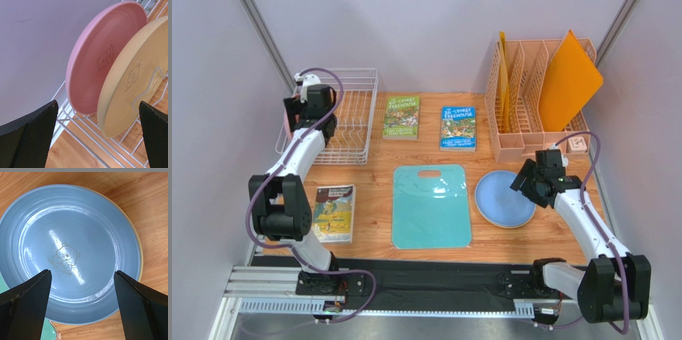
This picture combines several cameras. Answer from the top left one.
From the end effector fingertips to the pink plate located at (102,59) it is 12.7 centimeters.
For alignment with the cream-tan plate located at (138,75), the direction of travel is right.
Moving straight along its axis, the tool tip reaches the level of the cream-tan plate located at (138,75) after 9.0 centimeters.
